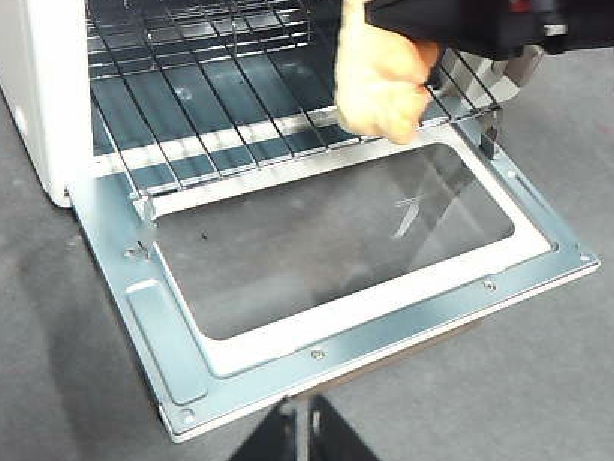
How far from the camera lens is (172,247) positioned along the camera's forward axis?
41.4 cm

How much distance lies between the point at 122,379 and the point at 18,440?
0.186 feet

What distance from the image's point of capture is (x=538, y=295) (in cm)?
46.6

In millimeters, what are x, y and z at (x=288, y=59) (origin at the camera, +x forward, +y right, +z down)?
(521, -14, -130)

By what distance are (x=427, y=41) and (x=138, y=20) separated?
0.24m

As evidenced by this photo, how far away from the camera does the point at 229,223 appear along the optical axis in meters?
0.44

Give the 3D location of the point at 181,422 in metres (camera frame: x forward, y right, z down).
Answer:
(0.318, -0.059, 0.091)

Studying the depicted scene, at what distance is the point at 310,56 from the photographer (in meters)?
0.53

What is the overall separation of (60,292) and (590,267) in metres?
0.34

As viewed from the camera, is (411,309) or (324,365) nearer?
(324,365)

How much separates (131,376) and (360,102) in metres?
0.20

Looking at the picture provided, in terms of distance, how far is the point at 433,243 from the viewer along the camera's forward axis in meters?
0.47

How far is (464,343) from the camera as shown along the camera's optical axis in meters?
0.43

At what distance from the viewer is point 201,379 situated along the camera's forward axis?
336mm

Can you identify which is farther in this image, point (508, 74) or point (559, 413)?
point (508, 74)

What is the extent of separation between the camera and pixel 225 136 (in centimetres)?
43.3

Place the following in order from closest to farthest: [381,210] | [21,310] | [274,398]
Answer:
1. [274,398]
2. [21,310]
3. [381,210]

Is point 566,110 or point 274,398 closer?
point 274,398

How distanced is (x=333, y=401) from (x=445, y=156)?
232 millimetres

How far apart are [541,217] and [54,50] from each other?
1.098ft

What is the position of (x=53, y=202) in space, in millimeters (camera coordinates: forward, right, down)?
(414, -154, -17)

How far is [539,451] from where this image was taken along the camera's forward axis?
39.2 cm

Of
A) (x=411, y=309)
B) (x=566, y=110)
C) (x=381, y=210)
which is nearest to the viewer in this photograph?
(x=411, y=309)
